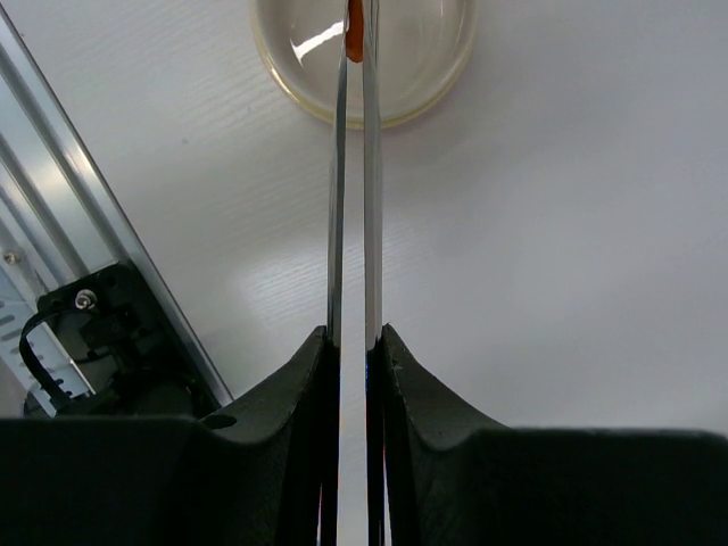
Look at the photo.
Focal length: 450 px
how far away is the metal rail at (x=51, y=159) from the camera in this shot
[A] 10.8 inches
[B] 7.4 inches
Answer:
[A]
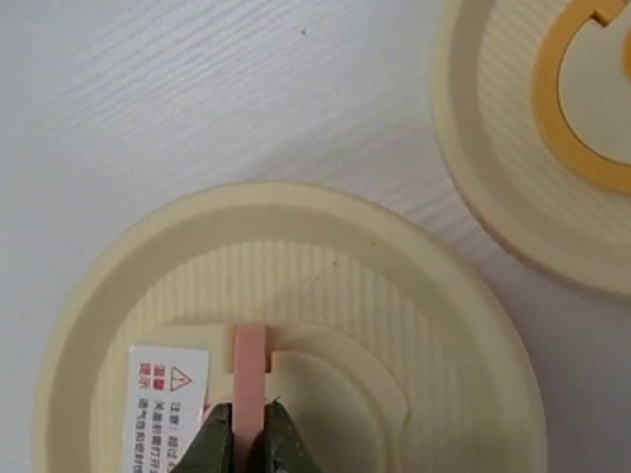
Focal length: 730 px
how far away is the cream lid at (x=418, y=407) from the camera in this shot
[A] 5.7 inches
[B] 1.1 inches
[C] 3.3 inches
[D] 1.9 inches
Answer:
[A]
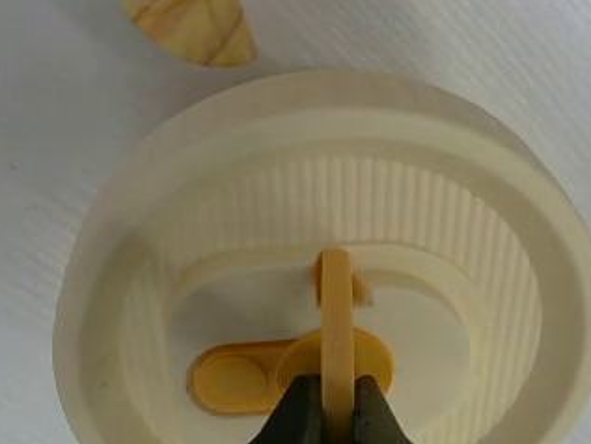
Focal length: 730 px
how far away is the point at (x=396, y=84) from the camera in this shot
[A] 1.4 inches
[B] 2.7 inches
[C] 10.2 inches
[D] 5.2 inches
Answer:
[D]
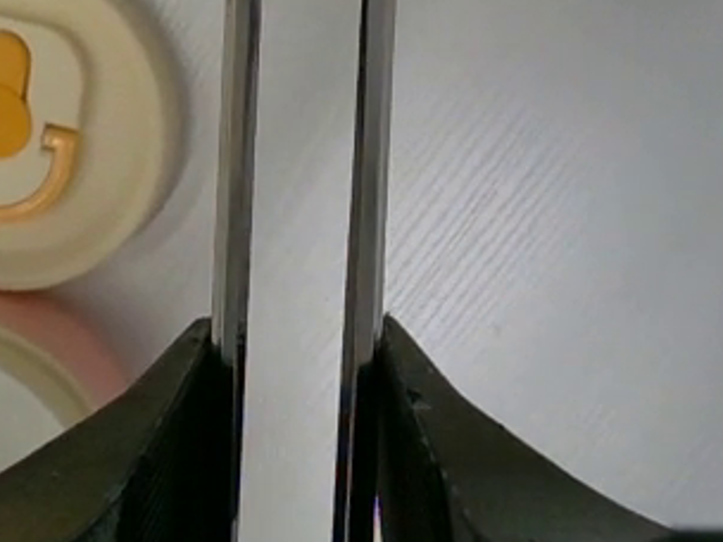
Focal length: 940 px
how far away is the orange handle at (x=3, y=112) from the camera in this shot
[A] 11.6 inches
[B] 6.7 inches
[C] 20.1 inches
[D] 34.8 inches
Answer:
[A]
